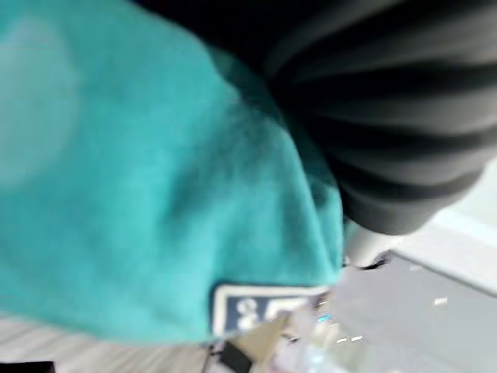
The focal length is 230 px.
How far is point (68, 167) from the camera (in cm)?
4.6
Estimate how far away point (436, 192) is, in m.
0.066
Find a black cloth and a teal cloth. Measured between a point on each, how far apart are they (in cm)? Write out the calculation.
Black cloth: at (389, 81), depth ≈ 5.3 cm
Teal cloth: at (159, 182), depth ≈ 5.2 cm
Difference across the image ≈ 5.6 cm
Depth difference = 5.3 - 5.2 = 0.1 cm
Distance = √(difference across the image² + depth difference²) = √(5.6² + 0.1²) = 5.6 cm
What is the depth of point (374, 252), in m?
0.099
